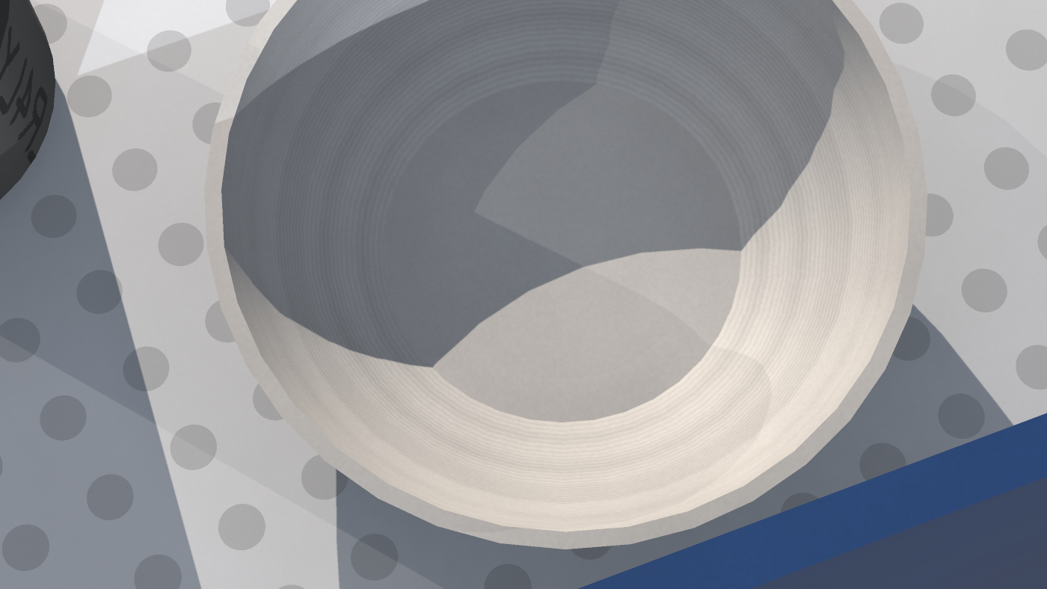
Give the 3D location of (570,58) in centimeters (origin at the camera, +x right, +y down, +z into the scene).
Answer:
(0.9, -4.5, 46.8)

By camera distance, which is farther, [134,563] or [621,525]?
[134,563]

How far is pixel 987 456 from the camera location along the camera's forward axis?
0.280 m

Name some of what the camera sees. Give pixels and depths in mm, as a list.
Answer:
- bowl (566,249): 460 mm

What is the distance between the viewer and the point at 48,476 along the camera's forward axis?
452 mm

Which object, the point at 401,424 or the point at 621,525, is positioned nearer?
the point at 621,525

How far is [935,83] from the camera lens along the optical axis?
474 mm

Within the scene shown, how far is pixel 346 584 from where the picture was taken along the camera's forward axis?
0.446m

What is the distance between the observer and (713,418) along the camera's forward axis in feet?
1.453

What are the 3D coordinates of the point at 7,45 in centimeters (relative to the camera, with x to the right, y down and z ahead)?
(-9.0, -4.4, 42.7)

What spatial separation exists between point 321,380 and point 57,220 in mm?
68

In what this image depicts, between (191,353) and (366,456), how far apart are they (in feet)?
0.174

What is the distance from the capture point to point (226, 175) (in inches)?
16.94

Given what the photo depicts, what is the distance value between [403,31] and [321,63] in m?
0.018

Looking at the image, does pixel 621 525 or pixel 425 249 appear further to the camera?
pixel 425 249

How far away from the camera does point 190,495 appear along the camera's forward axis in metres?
0.451

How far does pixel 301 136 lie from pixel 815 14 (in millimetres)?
97

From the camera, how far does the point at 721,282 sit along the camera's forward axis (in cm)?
45.9
